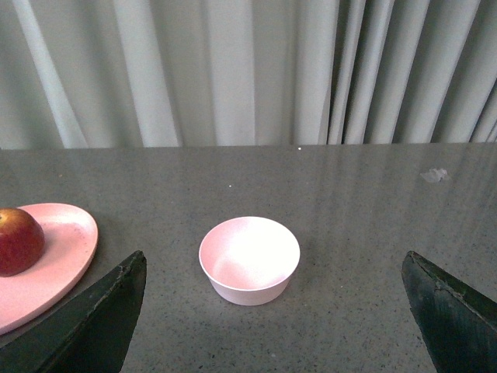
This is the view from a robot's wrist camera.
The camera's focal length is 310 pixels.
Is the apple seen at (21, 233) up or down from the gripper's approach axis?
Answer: Down
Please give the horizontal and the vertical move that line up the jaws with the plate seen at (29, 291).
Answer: Left 0.273 meters and down 0.222 meters
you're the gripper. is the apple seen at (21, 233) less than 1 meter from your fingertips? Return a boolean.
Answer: True
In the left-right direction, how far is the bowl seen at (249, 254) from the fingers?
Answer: Left 0.008 meters
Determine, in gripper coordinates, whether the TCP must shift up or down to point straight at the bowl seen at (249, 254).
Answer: Down
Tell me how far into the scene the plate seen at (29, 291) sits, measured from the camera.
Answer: Approximately 0.370 meters
